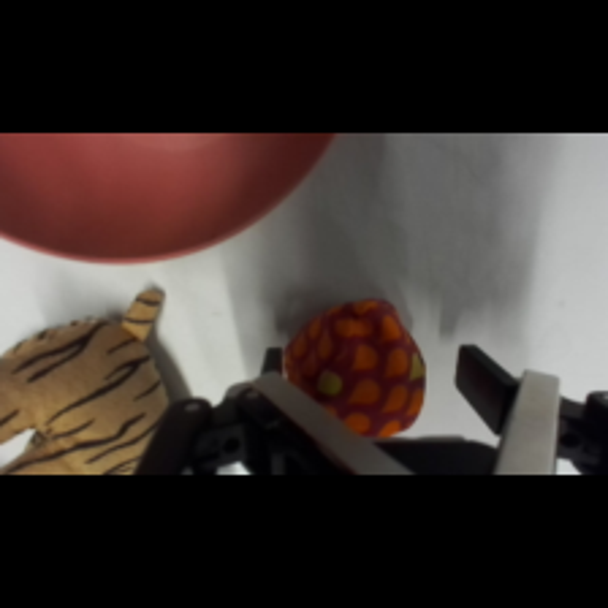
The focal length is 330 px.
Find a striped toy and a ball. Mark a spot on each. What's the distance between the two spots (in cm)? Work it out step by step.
Striped toy: pixel (74, 386), depth ≈ 13.6 cm
Ball: pixel (356, 367), depth ≈ 12.9 cm
Difference across the image ≈ 11.6 cm
Depth difference = 13.6 − 12.9 = 0.7 cm
Distance = √(difference across the image² + depth difference²) = √(11.6² + 0.7²) = 11.6 cm
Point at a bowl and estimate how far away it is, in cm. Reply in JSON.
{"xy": [150, 191], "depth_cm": 13.4}
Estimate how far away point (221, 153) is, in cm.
14.2
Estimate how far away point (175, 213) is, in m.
0.12
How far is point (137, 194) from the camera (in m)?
0.13
